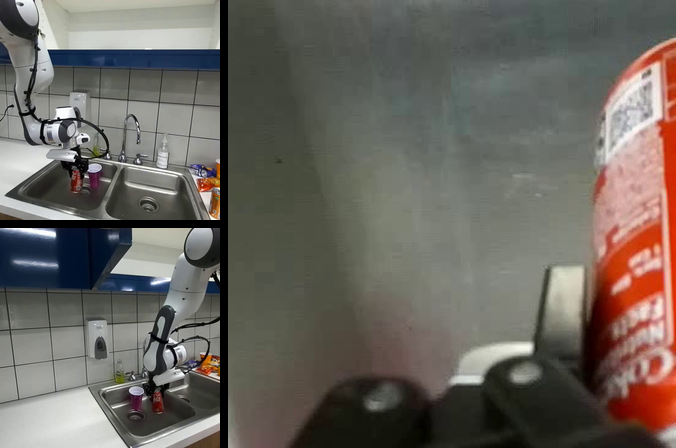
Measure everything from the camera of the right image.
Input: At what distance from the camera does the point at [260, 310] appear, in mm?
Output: Around 282 mm.
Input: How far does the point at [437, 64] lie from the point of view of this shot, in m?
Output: 0.319 m from the camera.
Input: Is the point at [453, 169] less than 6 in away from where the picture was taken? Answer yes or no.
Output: No
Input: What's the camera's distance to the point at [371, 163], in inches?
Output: The camera is 13.2 in from the point at [371, 163].
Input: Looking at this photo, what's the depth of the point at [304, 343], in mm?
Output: Roughly 308 mm.
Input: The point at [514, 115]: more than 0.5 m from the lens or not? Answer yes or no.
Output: No
